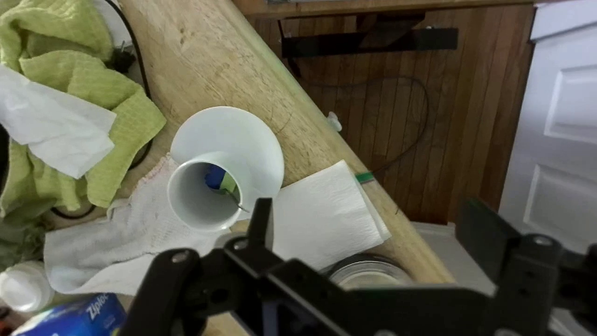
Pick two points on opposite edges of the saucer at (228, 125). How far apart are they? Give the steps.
True size ≈ 16.0 cm
Opposite edges: (181, 125), (284, 166)
Apparent size = sqrt((284 - 181)^2 + (166 - 125)^2) = 111 px
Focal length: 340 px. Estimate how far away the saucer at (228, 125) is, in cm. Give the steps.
Distance = focal length * true size / apparent size = 340 * 16.0 / 111 = 49.0 cm
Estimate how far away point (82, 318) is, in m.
0.505
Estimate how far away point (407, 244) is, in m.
0.527
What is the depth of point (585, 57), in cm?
107.0
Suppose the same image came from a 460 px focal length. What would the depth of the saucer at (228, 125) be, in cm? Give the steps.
Distance = focal length * true size / apparent size = 460 * 16.0 / 111 = 66.3 cm
